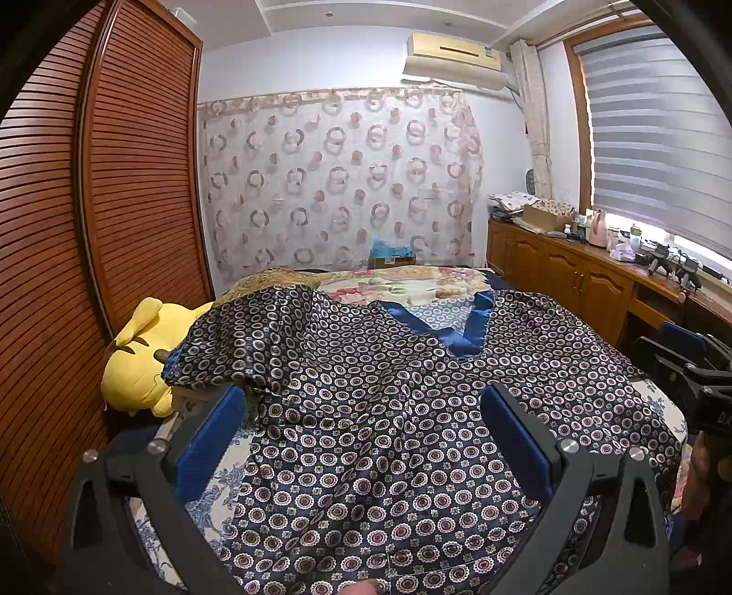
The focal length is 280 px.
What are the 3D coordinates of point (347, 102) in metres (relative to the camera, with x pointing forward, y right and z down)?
(1.714, -0.121, -1.512)

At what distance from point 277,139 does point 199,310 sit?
1.61 meters

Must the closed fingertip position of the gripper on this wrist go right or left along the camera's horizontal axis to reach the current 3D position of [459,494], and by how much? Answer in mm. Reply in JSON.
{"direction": "right", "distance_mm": 79}

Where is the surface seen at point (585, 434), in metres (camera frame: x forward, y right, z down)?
(0.200, 0.232, 0.136)

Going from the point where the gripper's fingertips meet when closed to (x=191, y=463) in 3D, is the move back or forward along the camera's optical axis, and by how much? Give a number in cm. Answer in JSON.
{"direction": "back", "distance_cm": 7.0}

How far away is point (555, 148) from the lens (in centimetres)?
154.7

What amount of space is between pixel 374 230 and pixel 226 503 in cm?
210.6

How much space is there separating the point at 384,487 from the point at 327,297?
317mm

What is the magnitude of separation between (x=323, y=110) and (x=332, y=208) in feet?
2.60

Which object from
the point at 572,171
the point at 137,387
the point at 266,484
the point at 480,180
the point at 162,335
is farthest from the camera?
the point at 480,180

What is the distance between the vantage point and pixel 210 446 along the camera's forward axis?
75 mm

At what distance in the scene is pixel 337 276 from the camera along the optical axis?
4.962ft

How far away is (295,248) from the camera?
212.9 centimetres

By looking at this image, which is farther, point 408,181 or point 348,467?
point 408,181

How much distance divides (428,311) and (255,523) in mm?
421

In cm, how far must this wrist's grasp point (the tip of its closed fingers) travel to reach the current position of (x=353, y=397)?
18.4

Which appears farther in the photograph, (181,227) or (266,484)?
(181,227)

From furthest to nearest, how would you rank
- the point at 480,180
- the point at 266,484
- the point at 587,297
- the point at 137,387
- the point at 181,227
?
the point at 480,180, the point at 587,297, the point at 181,227, the point at 137,387, the point at 266,484

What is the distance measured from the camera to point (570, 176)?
4.892 ft

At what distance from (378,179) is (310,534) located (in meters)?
2.16

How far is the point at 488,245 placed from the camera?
224.5 cm

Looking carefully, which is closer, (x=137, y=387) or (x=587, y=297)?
(x=137, y=387)

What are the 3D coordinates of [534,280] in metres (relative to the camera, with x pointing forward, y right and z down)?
(1.642, 1.156, -0.161)

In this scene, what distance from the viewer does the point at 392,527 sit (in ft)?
0.53

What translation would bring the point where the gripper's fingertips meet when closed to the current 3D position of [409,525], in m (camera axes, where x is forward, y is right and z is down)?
(0.031, 0.035, 0.132)

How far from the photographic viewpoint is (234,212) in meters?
1.96

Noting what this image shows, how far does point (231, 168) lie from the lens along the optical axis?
1818mm
